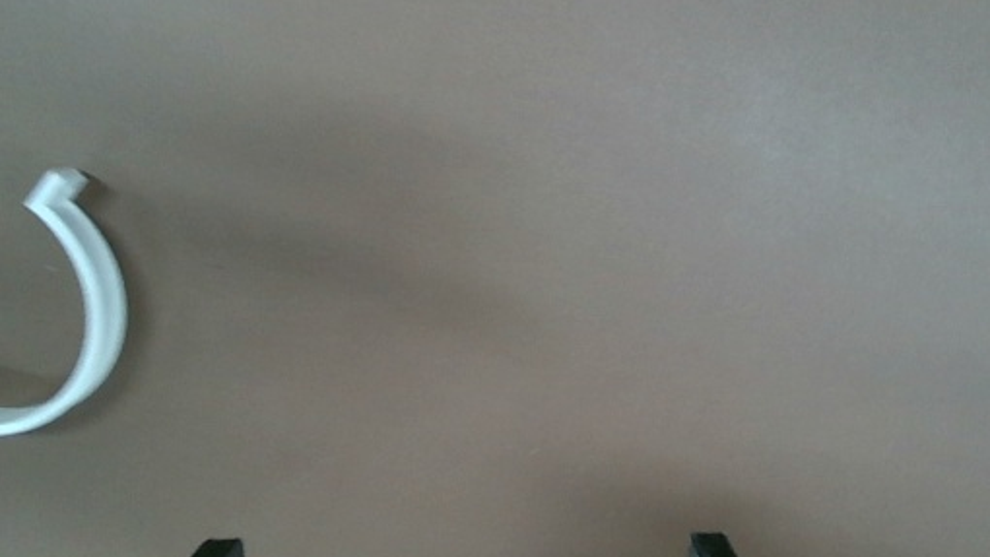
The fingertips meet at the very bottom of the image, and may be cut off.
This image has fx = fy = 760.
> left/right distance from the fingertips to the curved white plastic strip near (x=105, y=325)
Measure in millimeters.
Left: 227 millimeters
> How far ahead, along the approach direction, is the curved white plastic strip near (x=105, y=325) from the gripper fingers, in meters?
0.27 meters
